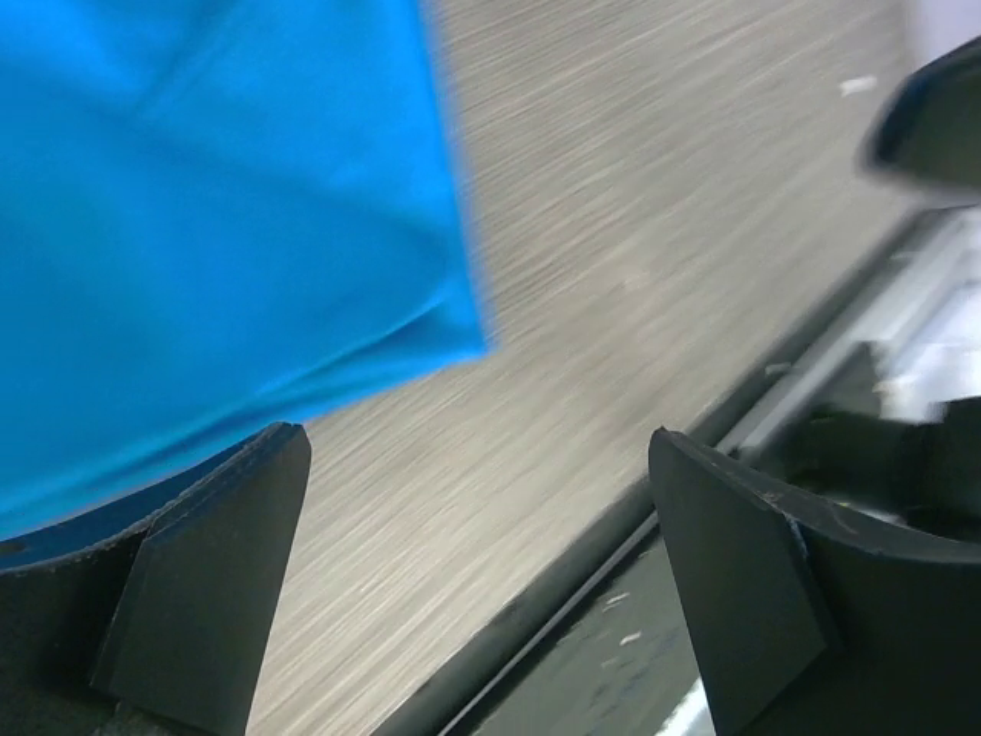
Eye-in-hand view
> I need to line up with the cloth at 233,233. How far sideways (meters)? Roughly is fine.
0.08 meters to the left
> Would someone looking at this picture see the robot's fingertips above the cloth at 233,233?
no
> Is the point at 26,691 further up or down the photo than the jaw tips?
down
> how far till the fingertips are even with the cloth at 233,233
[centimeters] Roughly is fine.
8 centimeters
